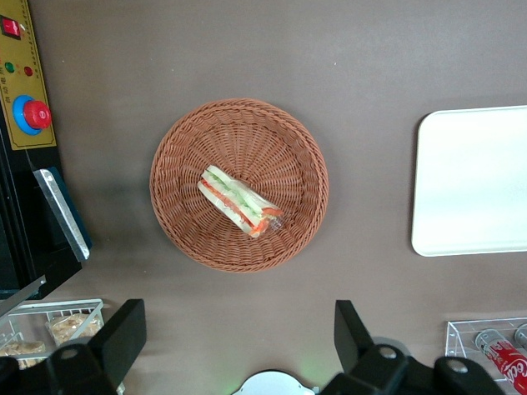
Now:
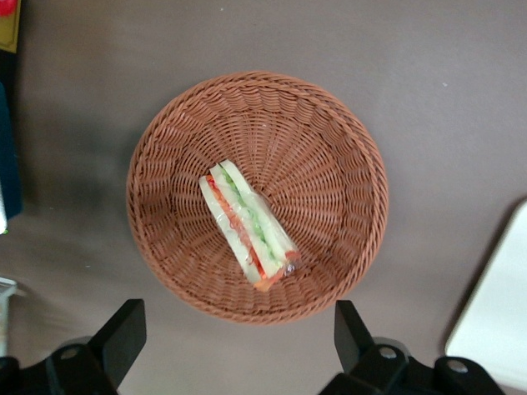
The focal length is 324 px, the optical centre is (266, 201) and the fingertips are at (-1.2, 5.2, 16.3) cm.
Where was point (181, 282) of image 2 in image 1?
[209, 256]
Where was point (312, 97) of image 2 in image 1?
[247, 106]
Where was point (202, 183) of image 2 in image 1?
[199, 186]
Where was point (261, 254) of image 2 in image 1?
[248, 214]
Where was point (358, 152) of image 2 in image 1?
[290, 130]
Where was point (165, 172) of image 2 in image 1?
[174, 188]
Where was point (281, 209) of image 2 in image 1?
[258, 185]
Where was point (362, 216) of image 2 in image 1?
[311, 170]
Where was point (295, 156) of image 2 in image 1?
[253, 147]
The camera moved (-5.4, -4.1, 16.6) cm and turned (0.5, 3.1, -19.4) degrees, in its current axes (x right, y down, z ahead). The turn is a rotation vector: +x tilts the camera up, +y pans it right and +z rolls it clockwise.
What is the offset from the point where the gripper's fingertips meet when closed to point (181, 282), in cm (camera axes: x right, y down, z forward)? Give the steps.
In image 1: (209, 256)
Lens distortion: small
Corrected for the turn = (209, 256) rotated by (-0.5, -3.1, 19.4) degrees = (175, 234)
Disparity in y = 234 - 282 = -48 px
Pixels from centre = 234 - 201 = 33 px
Depth = (focal length * move down - pixels from centre * move ahead) / disparity = (324 * (-4.1) - 33 * 16.6) / (-48) = (-1328.4 - 547.8) / (-48) = -1876.2 / (-48) = 39.1 cm
Right of the camera = (x - centre x) * depth / focal length = (181 - 266) * 39.1 / 324 = -10.3 cm
Down from the camera = (y - centre y) * depth / focal length = (282 - 201) * 39.1 / 324 = 9.8 cm
Offset = (right, down, depth) - fingertips = (-10.3, 9.8, 39.1) - (-1.2, 5.2, 16.3) = (-9.1, 4.6, 22.8) cm
Between the fingers? no
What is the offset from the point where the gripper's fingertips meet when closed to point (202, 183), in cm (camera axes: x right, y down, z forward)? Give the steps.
In image 1: (199, 186)
Lens distortion: small
Corrected for the turn = (199, 186) rotated by (-0.5, -3.1, 19.4) degrees = (189, 164)
Disparity in y = 164 - 183 = -19 px
Pixels from centre = 164 - 201 = -37 px
Depth = (focal length * move down - pixels from centre * move ahead) / disparity = (324 * (-4.1) - (-37) * 16.6) / (-19) = (-1328.4 - (-614.2)) / (-19) = -714.2 / (-19) = 37.6 cm
Right of the camera = (x - centre x) * depth / focal length = (202 - 266) * 37.6 / 324 = -7.4 cm
Down from the camera = (y - centre y) * depth / focal length = (183 - 201) * 37.6 / 324 = -2.1 cm
Offset = (right, down, depth) - fingertips = (-7.4, -2.1, 37.6) - (-1.2, 5.2, 16.3) = (-6.2, -7.3, 21.3) cm
Between the fingers? no
